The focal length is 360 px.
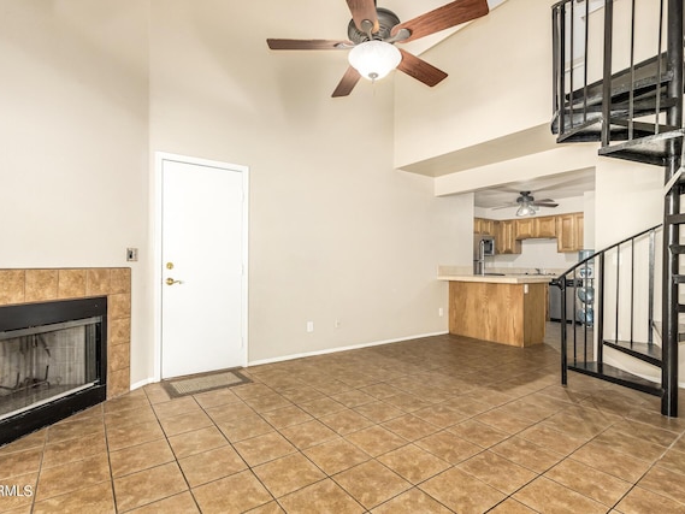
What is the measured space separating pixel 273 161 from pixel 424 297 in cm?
300

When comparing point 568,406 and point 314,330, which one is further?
point 314,330

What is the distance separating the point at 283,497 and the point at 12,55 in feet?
10.2

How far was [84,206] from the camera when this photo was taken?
2.71m

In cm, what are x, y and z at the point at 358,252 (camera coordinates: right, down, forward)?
(20, -6, 475)

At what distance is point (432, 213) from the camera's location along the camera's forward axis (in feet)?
18.6

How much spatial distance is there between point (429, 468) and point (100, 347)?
2.60 m

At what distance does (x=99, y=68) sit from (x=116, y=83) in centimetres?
15

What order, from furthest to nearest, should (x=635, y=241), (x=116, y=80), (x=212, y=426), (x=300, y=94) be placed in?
(x=300, y=94), (x=635, y=241), (x=116, y=80), (x=212, y=426)

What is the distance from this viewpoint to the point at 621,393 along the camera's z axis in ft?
10.2

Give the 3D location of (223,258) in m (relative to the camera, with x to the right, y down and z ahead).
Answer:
(-1.22, 0.01, 3.66)

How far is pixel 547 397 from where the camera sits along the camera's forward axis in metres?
2.99

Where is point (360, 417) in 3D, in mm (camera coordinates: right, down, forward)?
(128, 1146, 2584)

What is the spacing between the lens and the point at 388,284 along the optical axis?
5.05m

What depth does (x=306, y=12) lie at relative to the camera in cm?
406

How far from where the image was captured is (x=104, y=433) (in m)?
2.29

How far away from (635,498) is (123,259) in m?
3.64

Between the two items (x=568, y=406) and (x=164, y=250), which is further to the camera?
(x=164, y=250)

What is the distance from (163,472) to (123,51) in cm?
321

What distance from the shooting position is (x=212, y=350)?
3622 mm

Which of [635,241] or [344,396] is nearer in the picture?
[344,396]

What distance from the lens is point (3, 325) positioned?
2.19 metres

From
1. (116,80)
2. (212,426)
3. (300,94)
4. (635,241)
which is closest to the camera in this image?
(212,426)
